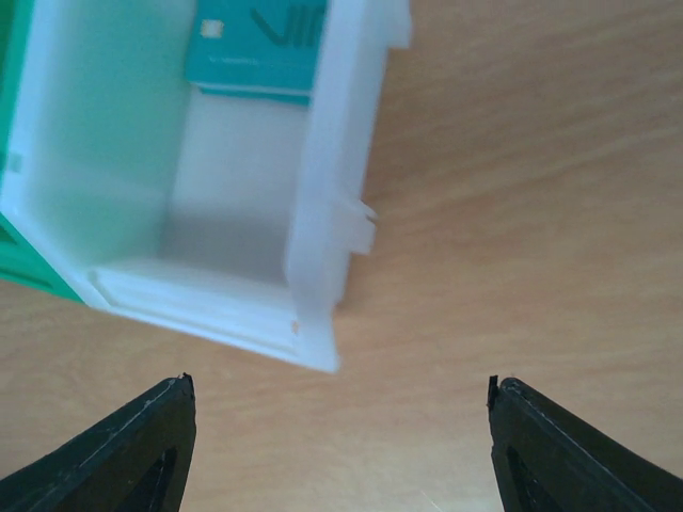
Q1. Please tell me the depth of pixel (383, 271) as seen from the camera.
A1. That's 18.9 centimetres.

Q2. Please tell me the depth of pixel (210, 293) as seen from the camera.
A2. That's 16.1 centimetres.

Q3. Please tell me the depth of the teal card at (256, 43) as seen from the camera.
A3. That's 19.8 centimetres.

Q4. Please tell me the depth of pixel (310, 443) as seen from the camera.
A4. That's 19.4 centimetres.

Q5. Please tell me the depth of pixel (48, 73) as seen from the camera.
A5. That's 14.5 centimetres.

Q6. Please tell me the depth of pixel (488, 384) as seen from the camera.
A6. That's 17.5 centimetres.

